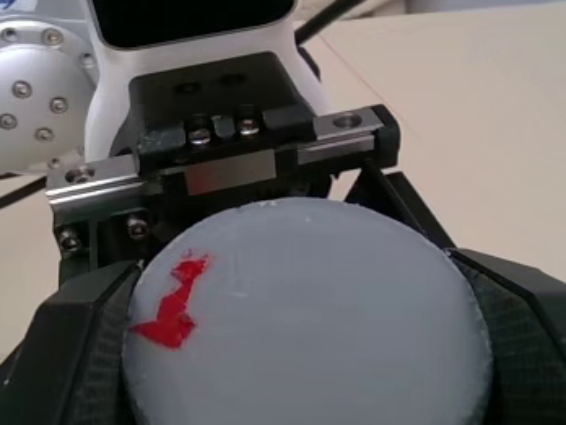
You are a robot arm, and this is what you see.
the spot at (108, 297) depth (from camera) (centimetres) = 7.9
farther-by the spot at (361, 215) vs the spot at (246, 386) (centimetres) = 2.4
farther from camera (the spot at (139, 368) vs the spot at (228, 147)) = spot at (228, 147)
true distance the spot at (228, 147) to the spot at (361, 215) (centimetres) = 3.8
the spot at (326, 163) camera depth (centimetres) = 13.9
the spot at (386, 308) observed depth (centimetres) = 8.5
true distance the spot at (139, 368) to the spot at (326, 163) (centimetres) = 7.3
